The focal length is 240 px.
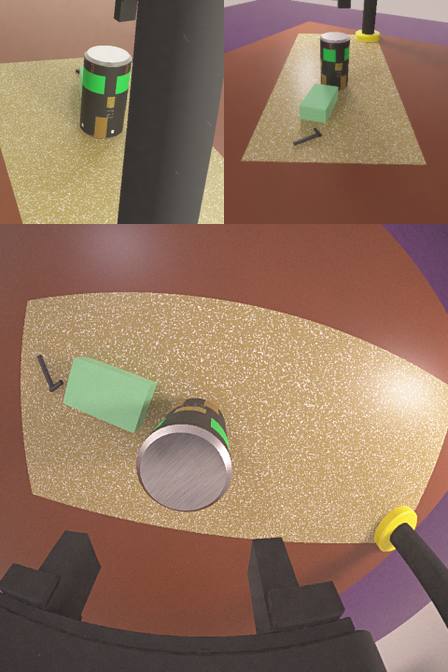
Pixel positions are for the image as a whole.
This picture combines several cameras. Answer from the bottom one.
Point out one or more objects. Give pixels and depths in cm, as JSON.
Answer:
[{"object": "hex key", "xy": [48, 376], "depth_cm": 23.2}, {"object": "block", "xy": [108, 393], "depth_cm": 22.1}, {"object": "can", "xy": [186, 457], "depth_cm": 15.0}]

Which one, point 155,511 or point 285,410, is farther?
point 155,511

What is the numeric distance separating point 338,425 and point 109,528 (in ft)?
1.155

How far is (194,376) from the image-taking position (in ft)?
0.818

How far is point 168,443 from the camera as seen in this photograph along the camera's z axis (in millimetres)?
147

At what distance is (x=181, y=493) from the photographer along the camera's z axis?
16.0 cm

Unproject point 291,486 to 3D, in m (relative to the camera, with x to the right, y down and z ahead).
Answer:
(0.089, 0.050, 0.301)

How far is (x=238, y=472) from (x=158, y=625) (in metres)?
0.425

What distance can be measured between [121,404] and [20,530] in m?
0.369

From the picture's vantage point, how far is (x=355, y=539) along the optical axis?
344 mm

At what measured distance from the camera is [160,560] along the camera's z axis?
1.123 ft

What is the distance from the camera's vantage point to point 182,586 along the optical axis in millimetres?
367

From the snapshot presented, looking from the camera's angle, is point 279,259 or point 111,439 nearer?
point 279,259

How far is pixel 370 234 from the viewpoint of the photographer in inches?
7.22

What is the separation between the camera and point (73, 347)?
0.748 ft

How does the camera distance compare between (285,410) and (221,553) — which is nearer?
(285,410)

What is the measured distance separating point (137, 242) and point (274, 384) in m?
0.235

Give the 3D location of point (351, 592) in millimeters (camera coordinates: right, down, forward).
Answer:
(1219, 1340, 1741)
